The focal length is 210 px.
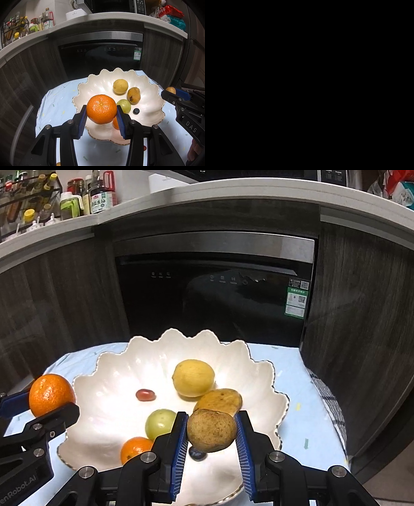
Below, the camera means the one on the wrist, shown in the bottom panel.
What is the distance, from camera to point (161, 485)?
6.1 cm

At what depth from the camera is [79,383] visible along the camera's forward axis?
25.8 cm

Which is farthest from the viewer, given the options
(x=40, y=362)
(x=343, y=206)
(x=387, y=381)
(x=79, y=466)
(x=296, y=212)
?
(x=40, y=362)

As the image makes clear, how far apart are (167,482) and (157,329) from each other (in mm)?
638

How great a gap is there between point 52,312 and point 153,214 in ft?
1.30

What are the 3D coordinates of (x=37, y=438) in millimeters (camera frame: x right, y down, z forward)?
(-103, 56, 84)

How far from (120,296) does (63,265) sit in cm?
24.1

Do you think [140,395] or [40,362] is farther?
[40,362]

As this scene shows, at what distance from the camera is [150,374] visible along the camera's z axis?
33.0cm

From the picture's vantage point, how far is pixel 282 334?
1.533 feet

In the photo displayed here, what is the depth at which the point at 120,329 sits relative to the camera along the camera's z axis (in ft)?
2.50

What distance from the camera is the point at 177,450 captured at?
0.08m

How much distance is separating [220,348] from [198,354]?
0.122ft

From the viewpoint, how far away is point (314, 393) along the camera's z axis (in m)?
0.28

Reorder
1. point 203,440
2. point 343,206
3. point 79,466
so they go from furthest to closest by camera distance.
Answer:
point 343,206 > point 79,466 > point 203,440

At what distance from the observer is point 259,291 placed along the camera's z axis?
0.45 m

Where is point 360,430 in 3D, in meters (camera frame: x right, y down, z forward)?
(0.460, 0.258, 0.455)

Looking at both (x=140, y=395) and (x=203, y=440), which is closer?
(x=203, y=440)

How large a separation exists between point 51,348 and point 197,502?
61.5 cm

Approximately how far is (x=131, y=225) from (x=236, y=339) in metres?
0.44

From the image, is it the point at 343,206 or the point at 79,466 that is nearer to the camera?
the point at 79,466

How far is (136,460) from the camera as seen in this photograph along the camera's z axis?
7.1 cm

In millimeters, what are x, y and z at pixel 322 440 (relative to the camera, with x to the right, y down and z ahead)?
(150, 128, 217)
